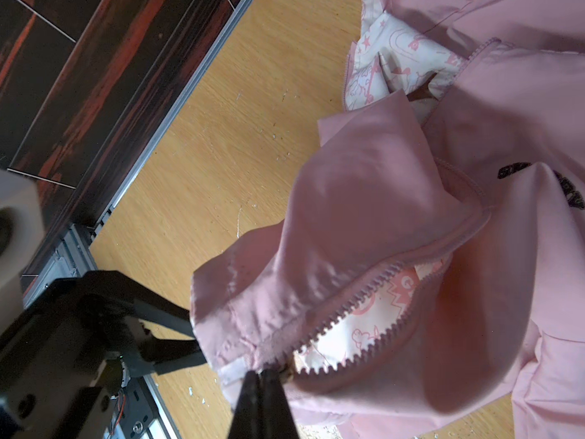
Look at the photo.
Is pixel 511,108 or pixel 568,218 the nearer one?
Pixel 568,218.
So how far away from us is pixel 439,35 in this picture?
349 millimeters.
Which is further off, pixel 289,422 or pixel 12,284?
Pixel 12,284.
